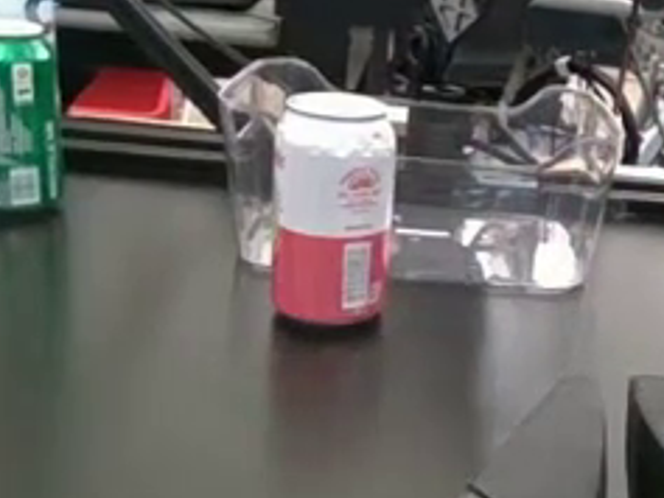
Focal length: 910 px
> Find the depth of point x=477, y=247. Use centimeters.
58.8
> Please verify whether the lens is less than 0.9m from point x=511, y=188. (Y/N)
Y.
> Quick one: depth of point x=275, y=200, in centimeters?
52.0
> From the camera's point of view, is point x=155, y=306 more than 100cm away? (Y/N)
N.
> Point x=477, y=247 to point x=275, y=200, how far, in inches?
5.6
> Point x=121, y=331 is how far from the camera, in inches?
20.2
